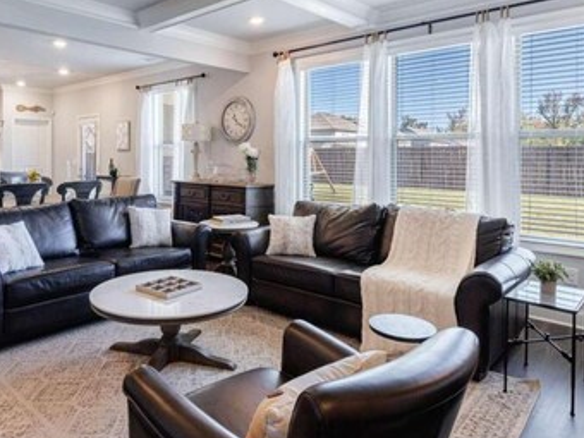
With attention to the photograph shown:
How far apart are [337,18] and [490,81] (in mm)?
1452

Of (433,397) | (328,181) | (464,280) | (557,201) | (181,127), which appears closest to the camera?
(433,397)

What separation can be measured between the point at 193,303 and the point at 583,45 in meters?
3.56

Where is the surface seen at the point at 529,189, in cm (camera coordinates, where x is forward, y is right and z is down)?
(414, 195, -28)

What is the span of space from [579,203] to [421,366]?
343 cm

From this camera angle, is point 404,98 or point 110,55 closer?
point 404,98

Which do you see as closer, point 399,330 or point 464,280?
point 399,330

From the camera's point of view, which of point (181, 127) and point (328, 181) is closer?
point (328, 181)

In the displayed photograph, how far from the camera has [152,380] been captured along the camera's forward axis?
1.43 meters

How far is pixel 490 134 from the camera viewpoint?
406cm

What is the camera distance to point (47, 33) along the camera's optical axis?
389cm

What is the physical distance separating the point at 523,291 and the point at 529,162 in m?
1.46

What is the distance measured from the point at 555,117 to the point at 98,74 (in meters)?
6.78

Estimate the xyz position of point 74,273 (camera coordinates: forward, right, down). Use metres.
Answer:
(3.29, -1.62, 0.40)

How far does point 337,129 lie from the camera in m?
5.19

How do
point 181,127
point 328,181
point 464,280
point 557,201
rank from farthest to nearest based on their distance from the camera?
point 181,127
point 328,181
point 557,201
point 464,280

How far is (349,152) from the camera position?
5136 mm

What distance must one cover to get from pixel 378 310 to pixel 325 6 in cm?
265

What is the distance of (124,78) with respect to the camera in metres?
7.35

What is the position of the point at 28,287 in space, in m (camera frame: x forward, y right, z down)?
(3.04, -1.83, 0.47)

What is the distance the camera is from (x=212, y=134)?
6260 millimetres

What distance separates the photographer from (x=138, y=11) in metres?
4.33

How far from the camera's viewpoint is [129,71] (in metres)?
7.19
